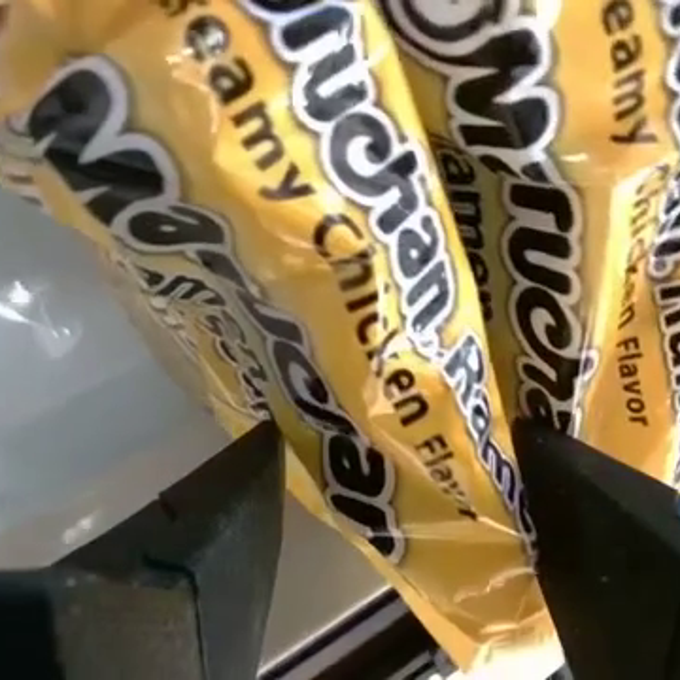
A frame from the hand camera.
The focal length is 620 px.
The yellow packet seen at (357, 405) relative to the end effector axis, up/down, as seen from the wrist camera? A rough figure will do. Up 21mm.
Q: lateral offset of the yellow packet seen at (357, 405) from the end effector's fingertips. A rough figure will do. Left 10mm.
